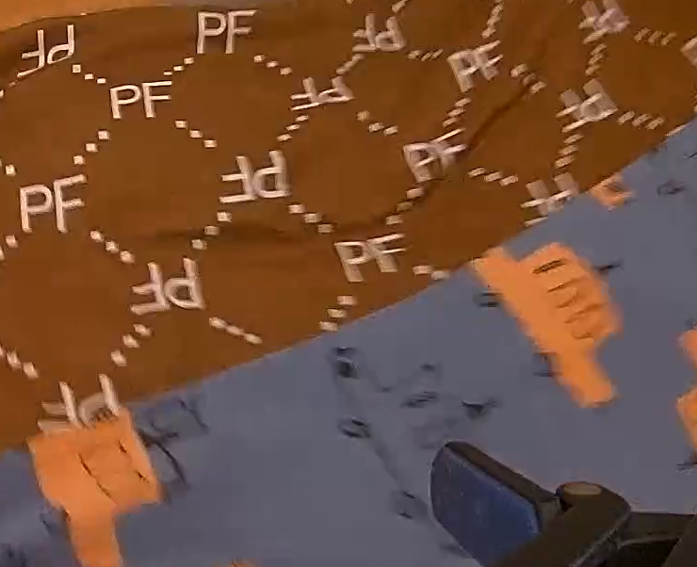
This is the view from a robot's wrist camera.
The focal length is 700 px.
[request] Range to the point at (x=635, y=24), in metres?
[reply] About 0.416 metres
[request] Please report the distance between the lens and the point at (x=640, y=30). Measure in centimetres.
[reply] About 41.3 centimetres
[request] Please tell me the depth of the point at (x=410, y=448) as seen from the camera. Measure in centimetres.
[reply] About 28.0 centimetres
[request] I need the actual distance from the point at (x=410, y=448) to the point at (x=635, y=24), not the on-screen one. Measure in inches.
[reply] About 12.5 inches
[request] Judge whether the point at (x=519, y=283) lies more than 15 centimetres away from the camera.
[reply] Yep
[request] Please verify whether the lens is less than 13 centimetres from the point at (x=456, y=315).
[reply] Nope
